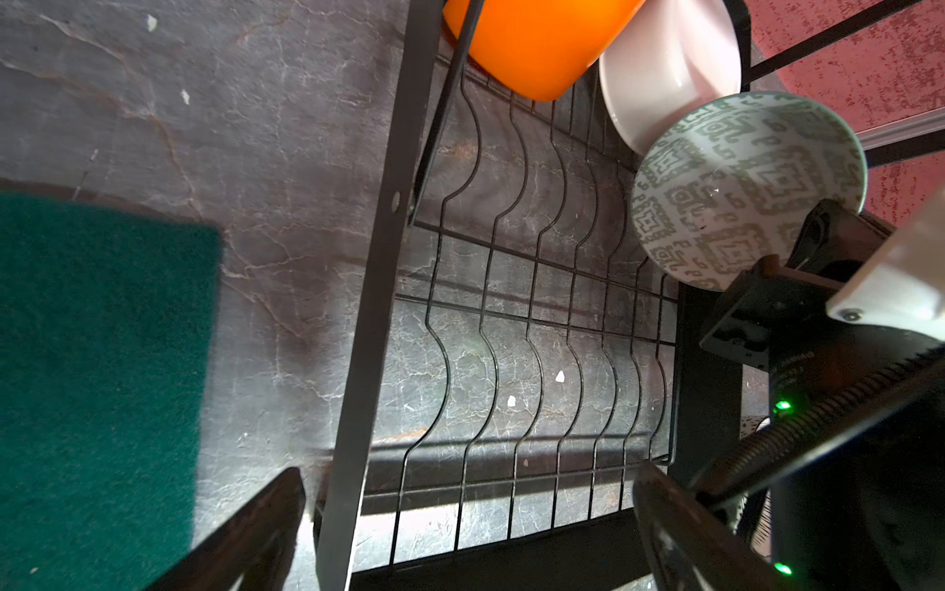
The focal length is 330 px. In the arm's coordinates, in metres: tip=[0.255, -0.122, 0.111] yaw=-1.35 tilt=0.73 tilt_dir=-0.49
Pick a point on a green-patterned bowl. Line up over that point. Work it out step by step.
Green-patterned bowl: pixel (736, 173)
Going straight down, the gripper lands at: (370, 404)
Offset right in the picture ~ 0.235 m
Offset up in the picture ~ 0.138 m
Picture right, in the arm's axes = (cos(yaw), sin(yaw)) = (cos(-1.35), sin(-1.35)) = (0.219, -0.976)
Picture up, in the arm's axes = (-sin(yaw), cos(yaw)) = (0.976, 0.219)
Move = offset right * picture right + offset up * picture up = 0.235 * (0.219, -0.976) + 0.138 * (0.976, 0.219) = (0.186, -0.199) m
New position = tip + move = (0.255, -0.122) + (0.186, -0.199) = (0.441, -0.321) m
Distance to move = sqrt(0.186**2 + (-0.199)**2) = 0.272 m
Lined up before the move (within 0.02 m)? 0.272 >= 0.02, so no
